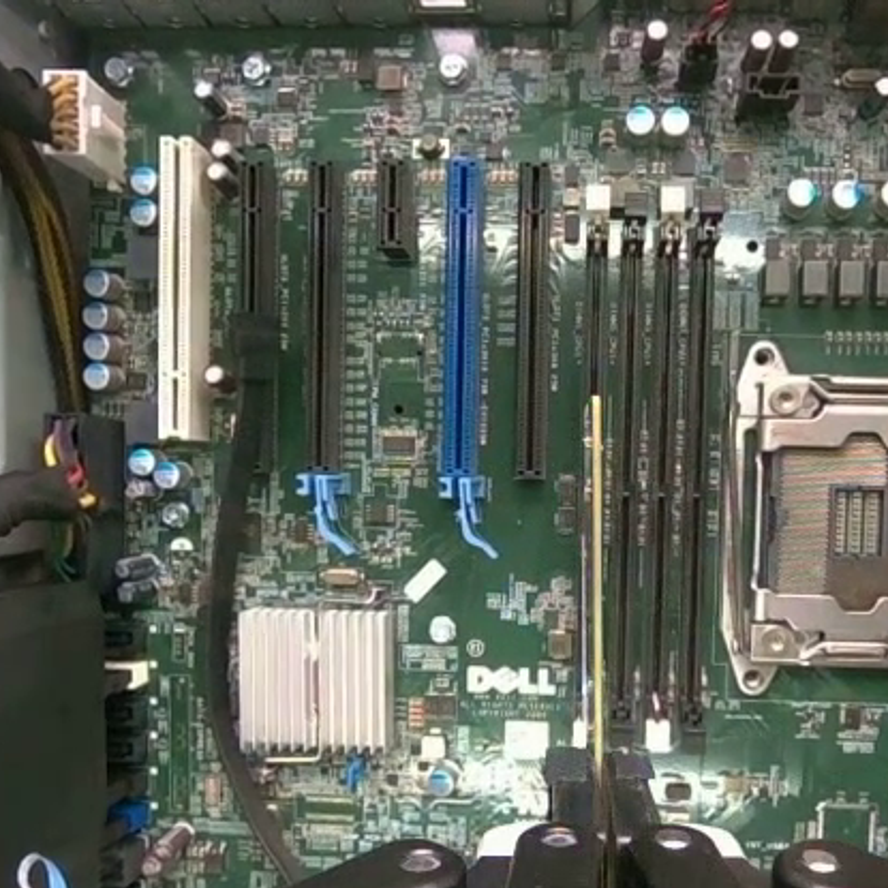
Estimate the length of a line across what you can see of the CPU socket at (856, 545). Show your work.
Physical size ~ 8.3 cm
Endpoints: (853, 665), (862, 377)
Apparent size = sqrt((862 - 853)**2 + (665 - 377)**2) = 288 px
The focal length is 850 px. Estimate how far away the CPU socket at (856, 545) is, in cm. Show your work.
Depth = focal length * physical size / apparent size = 850 * 8.3 / 288 = 24.5 cm
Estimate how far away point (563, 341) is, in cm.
24.6
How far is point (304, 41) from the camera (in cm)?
24.7
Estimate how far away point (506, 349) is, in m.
0.25
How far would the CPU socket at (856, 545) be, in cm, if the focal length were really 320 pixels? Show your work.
Depth = focal length * physical size / apparent size = 320 * 8.3 / 288 = 9.2 cm
